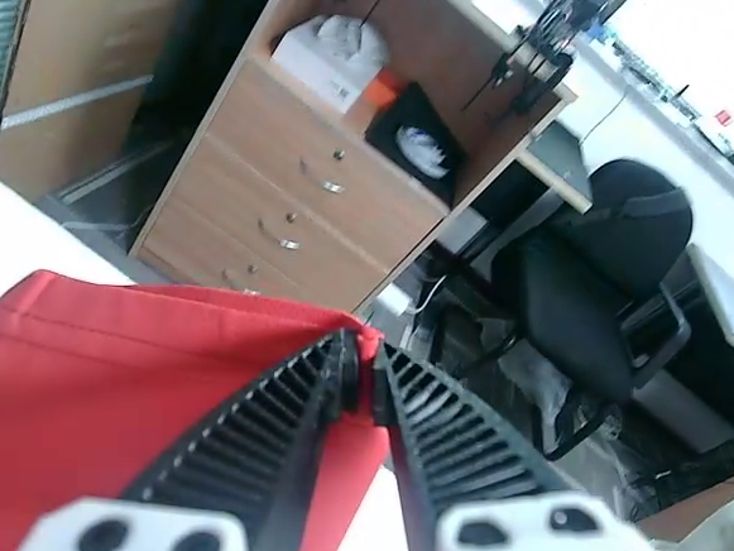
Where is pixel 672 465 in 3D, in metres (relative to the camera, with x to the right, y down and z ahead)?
(1.138, 0.708, 2.088)

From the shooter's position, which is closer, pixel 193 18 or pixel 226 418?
pixel 226 418

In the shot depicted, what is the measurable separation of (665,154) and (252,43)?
1.594 metres

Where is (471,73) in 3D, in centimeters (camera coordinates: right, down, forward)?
(22.0, -42.4, 118.4)

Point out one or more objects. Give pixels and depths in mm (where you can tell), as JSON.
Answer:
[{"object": "black office chair", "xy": [596, 303], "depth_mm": 1892}, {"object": "red shirt", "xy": [129, 393]}, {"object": "wooden drawer cabinet", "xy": [293, 204], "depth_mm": 1238}]

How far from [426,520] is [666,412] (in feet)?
7.930

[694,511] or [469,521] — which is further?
[694,511]

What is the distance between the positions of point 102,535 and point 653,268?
214.0cm

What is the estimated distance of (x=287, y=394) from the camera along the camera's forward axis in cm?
11.0

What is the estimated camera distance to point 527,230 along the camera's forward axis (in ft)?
6.545

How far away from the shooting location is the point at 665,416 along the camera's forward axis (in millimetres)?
2161

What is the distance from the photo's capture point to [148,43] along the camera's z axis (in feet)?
4.648

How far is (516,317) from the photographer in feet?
5.319

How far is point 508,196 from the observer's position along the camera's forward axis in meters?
1.851

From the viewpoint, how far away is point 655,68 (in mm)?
2004

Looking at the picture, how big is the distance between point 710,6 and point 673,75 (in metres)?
0.239

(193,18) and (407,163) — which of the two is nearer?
(407,163)

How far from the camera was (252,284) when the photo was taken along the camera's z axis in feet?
4.588
